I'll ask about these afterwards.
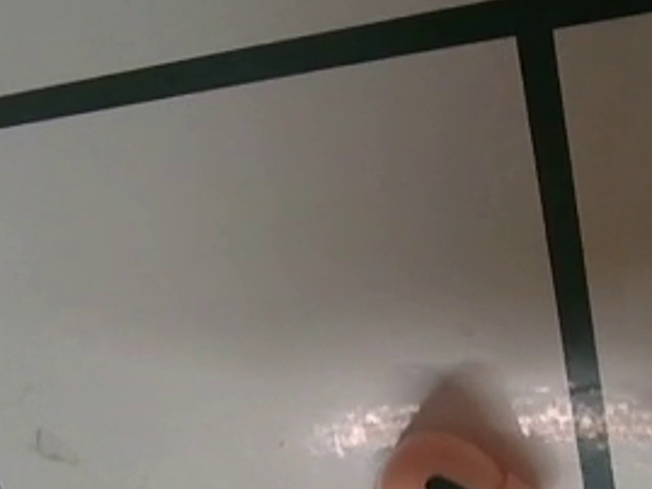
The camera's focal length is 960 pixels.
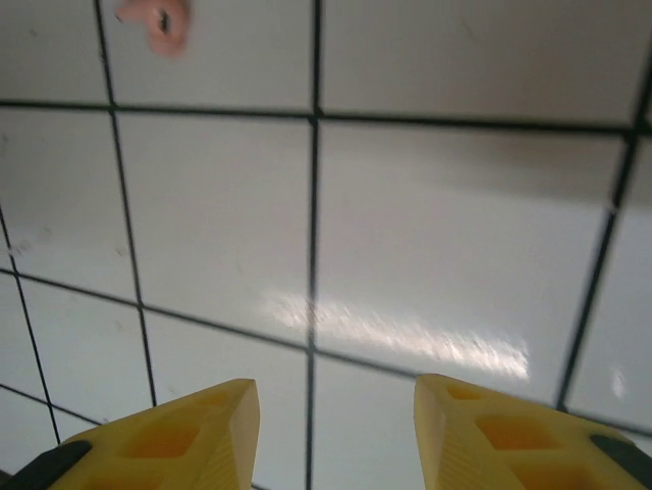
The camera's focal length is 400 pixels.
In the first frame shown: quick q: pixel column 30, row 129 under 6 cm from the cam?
No
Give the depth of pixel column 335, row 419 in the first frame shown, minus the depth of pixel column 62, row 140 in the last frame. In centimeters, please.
-6.9 cm
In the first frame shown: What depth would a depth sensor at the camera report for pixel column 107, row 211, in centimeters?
About 13.2 cm
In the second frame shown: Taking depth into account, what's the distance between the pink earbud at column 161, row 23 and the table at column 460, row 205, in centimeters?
About 12.5 cm
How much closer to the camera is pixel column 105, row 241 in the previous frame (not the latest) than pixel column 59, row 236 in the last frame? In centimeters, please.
8.7 cm
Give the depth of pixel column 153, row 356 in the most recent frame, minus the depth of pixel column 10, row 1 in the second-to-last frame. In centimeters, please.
9.7 cm
